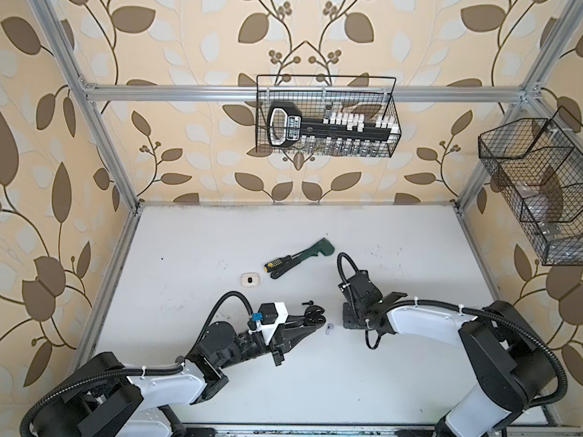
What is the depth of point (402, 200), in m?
1.252
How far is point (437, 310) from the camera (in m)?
0.576
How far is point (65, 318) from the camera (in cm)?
87.9
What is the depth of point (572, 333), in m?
0.804
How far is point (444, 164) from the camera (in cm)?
113.1
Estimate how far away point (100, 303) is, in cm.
103.6
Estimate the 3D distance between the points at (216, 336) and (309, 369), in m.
0.363
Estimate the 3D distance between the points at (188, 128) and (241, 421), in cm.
80.8
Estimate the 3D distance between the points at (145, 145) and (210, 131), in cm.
22.0
